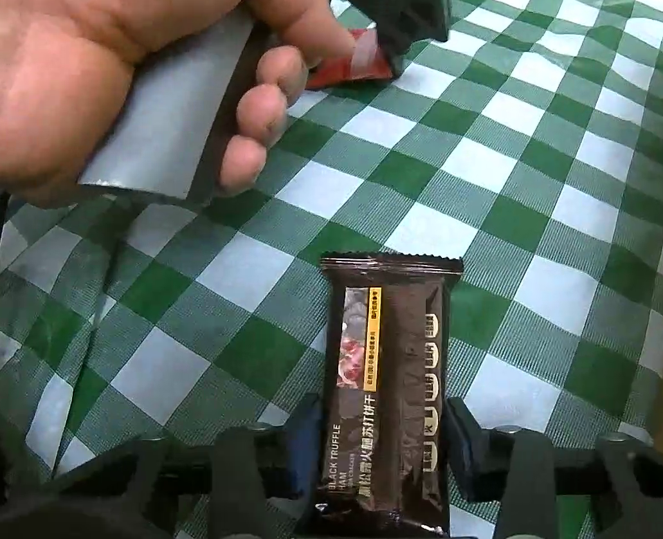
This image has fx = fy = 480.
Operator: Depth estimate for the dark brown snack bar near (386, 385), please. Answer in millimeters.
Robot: Approx. 138 mm
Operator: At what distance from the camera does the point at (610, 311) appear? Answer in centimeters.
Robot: Approx. 18.4 cm
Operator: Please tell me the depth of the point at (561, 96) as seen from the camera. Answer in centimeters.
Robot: Approx. 27.8 cm
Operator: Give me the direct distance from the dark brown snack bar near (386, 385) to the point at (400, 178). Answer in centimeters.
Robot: Approx. 12.9 cm
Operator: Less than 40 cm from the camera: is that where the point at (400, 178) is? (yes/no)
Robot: Yes
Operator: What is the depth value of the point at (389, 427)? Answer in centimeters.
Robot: Approx. 13.1 cm
